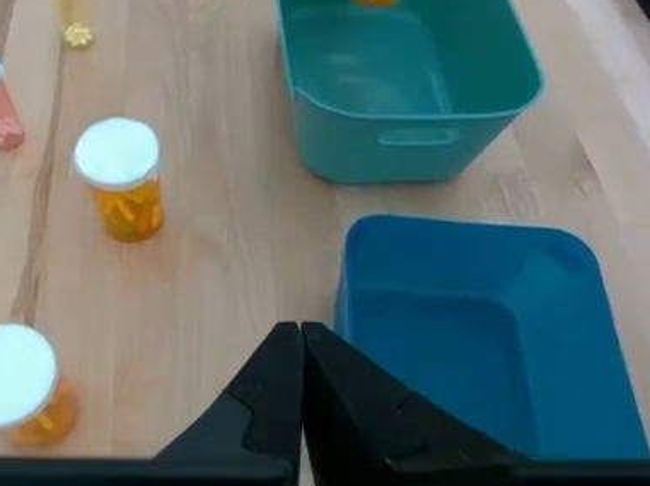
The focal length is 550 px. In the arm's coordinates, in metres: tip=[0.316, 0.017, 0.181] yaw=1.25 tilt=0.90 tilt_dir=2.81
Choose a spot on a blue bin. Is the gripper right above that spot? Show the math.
Blue bin: at (473, 311)
Spot straight below the gripper: (259, 484)
Error right in the image ≈ 0.128 m
Error up in the image ≈ 0.095 m
Image right, in the arm's axes = (cos(yaw), sin(yaw)) = (cos(1.25), sin(1.25)) = (0.315, 0.949)
Image up, in the arm's axes = (-sin(yaw), cos(yaw)) = (-0.949, 0.315)
Move = error right × image right + error up × image up = 0.128 × (0.315, 0.949) + 0.095 × (-0.949, 0.315) = (-0.050, 0.151) m
New position = tip + move = (0.316, 0.017) + (-0.050, 0.151) = (0.266, 0.168) m
Distance to move = √((-0.050)² + 0.151²) = 0.159 m
Lined up (within 0.02 m)? 0.159 ≥ 0.02, so no
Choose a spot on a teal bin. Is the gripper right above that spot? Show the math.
Teal bin: at (413, 75)
Spot straight below the gripper: (259, 484)
Error right in the image ≈ 0.122 m
Error up in the image ≈ 0.288 m
Image right, in the arm's axes = (cos(yaw), sin(yaw)) = (cos(1.25), sin(1.25)) = (0.315, 0.949)
Image up, in the arm's axes = (-sin(yaw), cos(yaw)) = (-0.949, 0.315)
Move = error right × image right + error up × image up = 0.122 × (0.315, 0.949) + 0.288 × (-0.949, 0.315) = (-0.235, 0.206) m
New position = tip + move = (0.316, 0.017) + (-0.235, 0.206) = (0.081, 0.223) m
Distance to move = √((-0.235)² + 0.206²) = 0.313 m
Lined up (within 0.02 m)? 0.313 ≥ 0.02, so no
